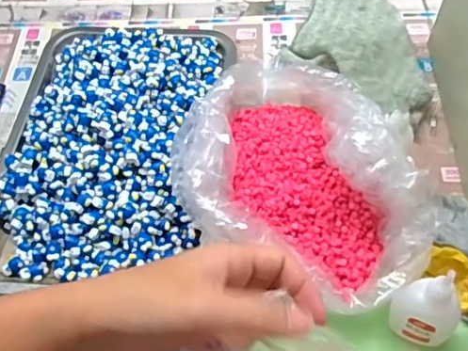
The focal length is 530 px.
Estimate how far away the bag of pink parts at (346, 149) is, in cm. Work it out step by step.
Endpoints: (182, 122), (429, 259)
Physical size ≈ 24.0 cm
Size in pixels = √((429 − 182)² + (259 − 122)²) = 282 px
Distance = focal length × physical size / size in pixels = 530 × 24.0 / 282 = 45.1 cm
